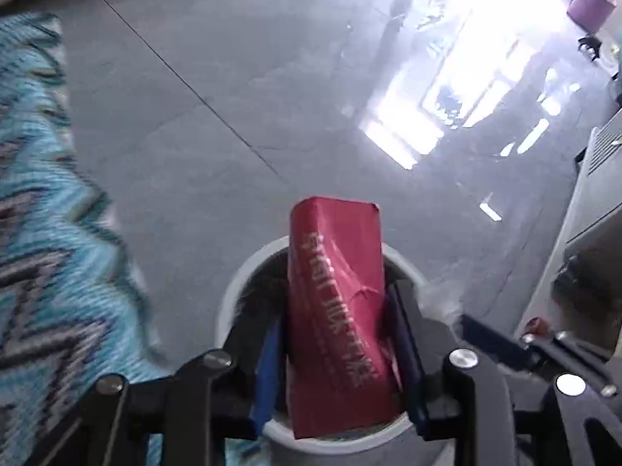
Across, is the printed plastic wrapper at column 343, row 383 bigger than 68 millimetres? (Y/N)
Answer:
N.
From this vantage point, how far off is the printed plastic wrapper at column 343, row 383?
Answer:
87 millimetres.
